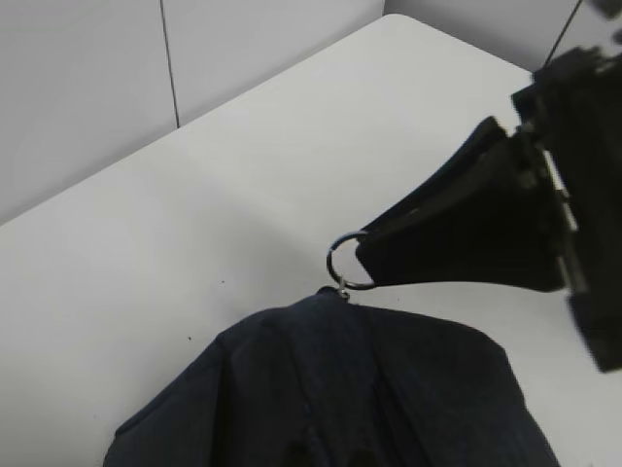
pixel (141, 128) observed depth: 18.5 inches.
distance between pixel (580, 388) and pixel (3, 199): 18.6 inches.
depth reading for pixel (580, 388): 13.8 inches.
true distance pixel (76, 319) to pixel (141, 128): 7.8 inches.
d(pixel (482, 19), pixel (416, 89)): 7.3 inches.
pixel (466, 126) depth from viewpoint: 21.3 inches.
viewer distance to pixel (416, 89): 23.0 inches.
farther target (pixel (482, 19), pixel (3, 199)): Pixel (482, 19).
